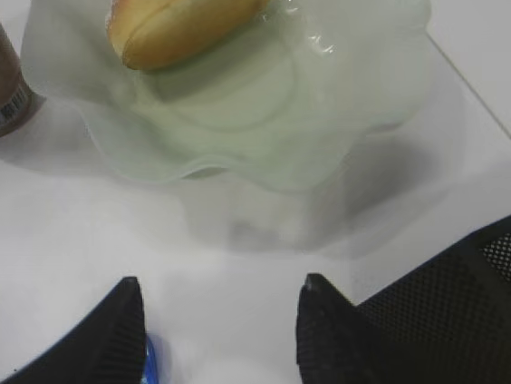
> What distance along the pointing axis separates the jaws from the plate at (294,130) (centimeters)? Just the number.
15.5
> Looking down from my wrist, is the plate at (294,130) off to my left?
no
